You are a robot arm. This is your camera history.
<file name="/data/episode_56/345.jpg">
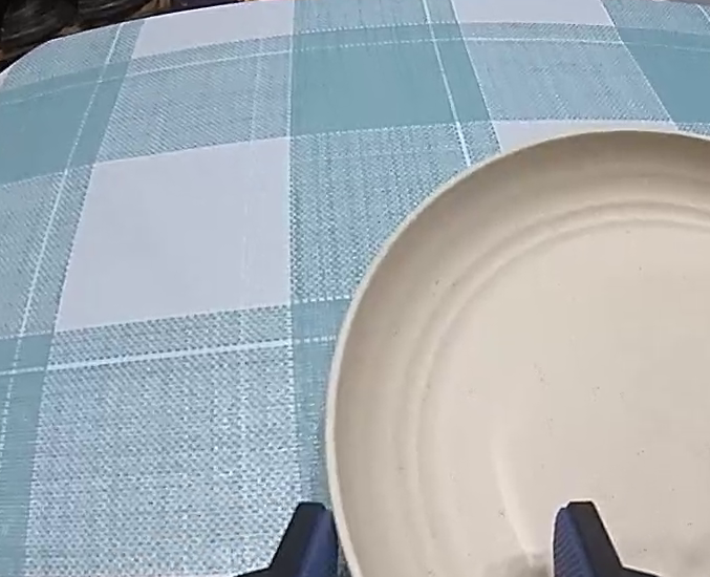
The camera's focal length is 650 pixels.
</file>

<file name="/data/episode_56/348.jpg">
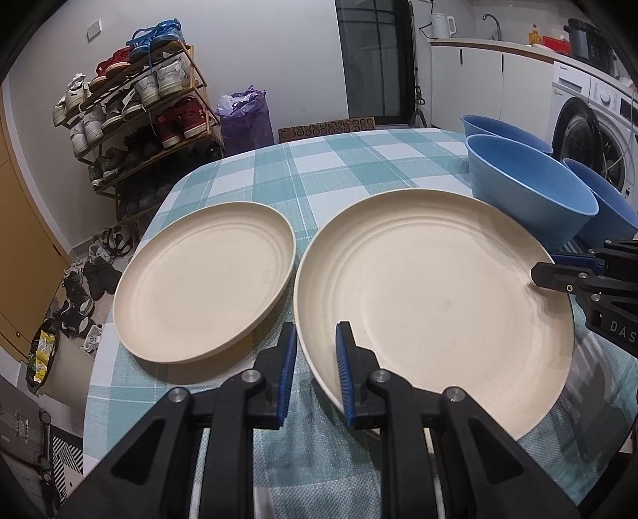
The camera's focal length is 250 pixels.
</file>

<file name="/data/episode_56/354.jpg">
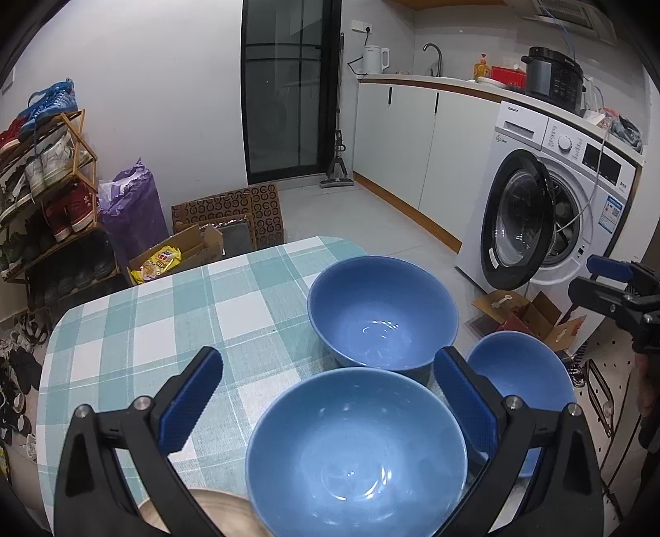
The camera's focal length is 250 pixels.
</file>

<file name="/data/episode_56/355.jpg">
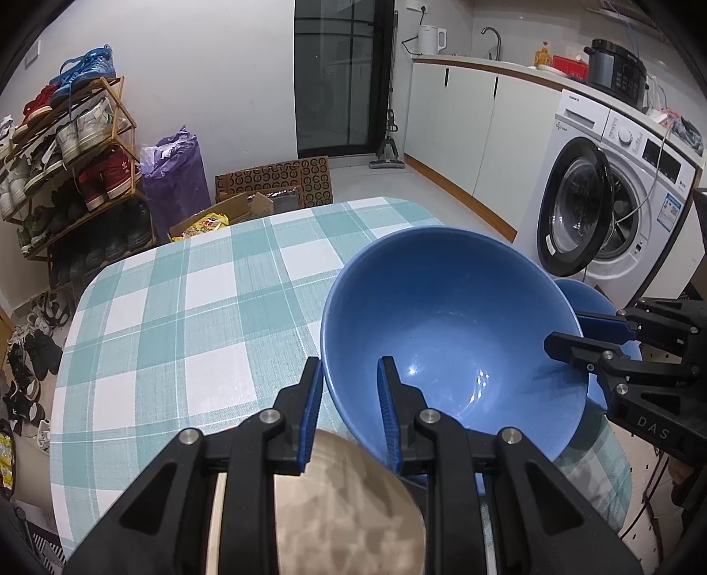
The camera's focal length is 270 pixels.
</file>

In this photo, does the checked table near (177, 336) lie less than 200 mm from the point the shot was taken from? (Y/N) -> N.
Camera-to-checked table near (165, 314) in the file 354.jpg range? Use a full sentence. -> The camera is separated from the checked table near (165, 314) in the file 354.jpg by 344 mm.
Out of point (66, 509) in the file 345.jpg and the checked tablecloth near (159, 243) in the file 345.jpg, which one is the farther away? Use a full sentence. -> Between the checked tablecloth near (159, 243) in the file 345.jpg and point (66, 509) in the file 345.jpg, the one that lies farther from the camera is the checked tablecloth near (159, 243) in the file 345.jpg.
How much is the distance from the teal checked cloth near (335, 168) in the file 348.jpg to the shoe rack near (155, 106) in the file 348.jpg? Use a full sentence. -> The straight-line distance between the teal checked cloth near (335, 168) in the file 348.jpg and the shoe rack near (155, 106) in the file 348.jpg is 848 mm.
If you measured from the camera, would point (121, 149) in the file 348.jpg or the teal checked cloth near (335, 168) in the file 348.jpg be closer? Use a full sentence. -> In the comparison between point (121, 149) in the file 348.jpg and the teal checked cloth near (335, 168) in the file 348.jpg, the closer to the camera is the teal checked cloth near (335, 168) in the file 348.jpg.
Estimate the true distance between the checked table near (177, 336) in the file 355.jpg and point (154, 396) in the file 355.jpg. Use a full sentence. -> The segment joining the checked table near (177, 336) in the file 355.jpg and point (154, 396) in the file 355.jpg has a length of 82 mm.
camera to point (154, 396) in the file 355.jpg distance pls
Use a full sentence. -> Relative to the camera, point (154, 396) in the file 355.jpg sits at a depth of 223 mm.
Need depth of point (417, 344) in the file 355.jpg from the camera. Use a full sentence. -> The distance between the camera and point (417, 344) in the file 355.jpg comes out to 200 mm.
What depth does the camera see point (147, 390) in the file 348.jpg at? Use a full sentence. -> In camera coordinates, point (147, 390) in the file 348.jpg has a depth of 144 mm.
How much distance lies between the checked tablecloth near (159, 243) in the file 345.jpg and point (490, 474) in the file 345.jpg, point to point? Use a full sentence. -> distance from the checked tablecloth near (159, 243) in the file 345.jpg to point (490, 474) in the file 345.jpg is roughly 127 mm
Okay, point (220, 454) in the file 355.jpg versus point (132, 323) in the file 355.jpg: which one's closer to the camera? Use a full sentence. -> Checking point (220, 454) in the file 355.jpg against point (132, 323) in the file 355.jpg, the one with less depth is point (220, 454) in the file 355.jpg.
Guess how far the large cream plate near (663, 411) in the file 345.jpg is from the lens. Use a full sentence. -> Looking through the camera, the large cream plate near (663, 411) in the file 345.jpg is about 152 mm away.
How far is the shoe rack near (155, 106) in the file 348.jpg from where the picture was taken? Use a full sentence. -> The distance from the camera to the shoe rack near (155, 106) in the file 348.jpg is 641 mm.
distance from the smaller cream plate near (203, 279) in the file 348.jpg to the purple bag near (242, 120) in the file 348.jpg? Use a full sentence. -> The vector from the smaller cream plate near (203, 279) in the file 348.jpg to the purple bag near (242, 120) in the file 348.jpg has a length of 740 mm.
